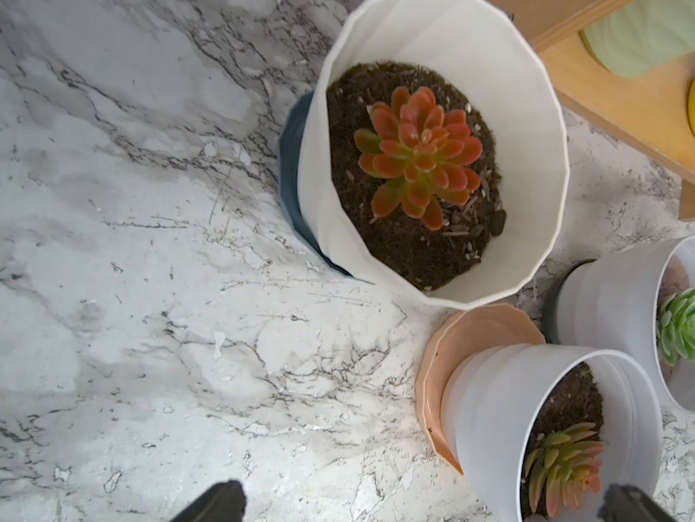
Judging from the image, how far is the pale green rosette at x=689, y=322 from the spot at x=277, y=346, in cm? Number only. 31.0
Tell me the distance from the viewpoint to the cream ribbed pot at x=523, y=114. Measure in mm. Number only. 213
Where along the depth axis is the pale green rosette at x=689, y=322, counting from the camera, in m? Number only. 0.251
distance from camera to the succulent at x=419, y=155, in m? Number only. 0.187
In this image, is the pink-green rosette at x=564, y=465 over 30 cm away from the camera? no
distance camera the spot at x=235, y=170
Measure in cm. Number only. 26.9
